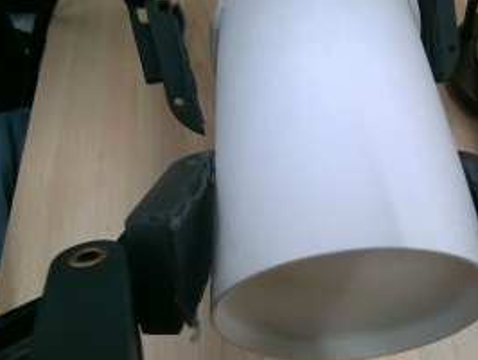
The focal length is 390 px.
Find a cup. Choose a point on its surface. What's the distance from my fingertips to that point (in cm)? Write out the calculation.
Where the fingertips would meet: pixel (329, 188), depth ≈ 11.2 cm
Cup: pixel (324, 105), depth ≈ 7.2 cm
Forward = object depth - fingertip depth = 7.2 - 11.2 = -4.0 cm
Right of the fingertips ≈ -0.4 cm
Down from the fingertips ≈ -1.8 cm
Straight-line distance = √(forward² + right² + down²) = √((-4.0)² + (-0.4)² + (-1.8)²) = 4.4 cm
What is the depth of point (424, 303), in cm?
7.7
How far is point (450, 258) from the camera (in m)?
0.063
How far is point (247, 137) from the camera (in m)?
0.076
